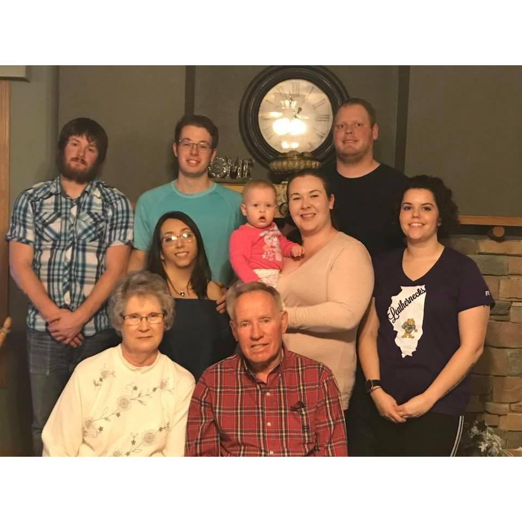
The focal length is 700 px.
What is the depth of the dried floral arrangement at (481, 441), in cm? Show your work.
Endpoints: (456, 455), (512, 455)
Physical size ≈ 23.1 cm
Apparent size = 512 − 456 = 56 px
Depth = focal length × physical size / apparent size = 700 × 23.1 / 56 = 288.8 cm
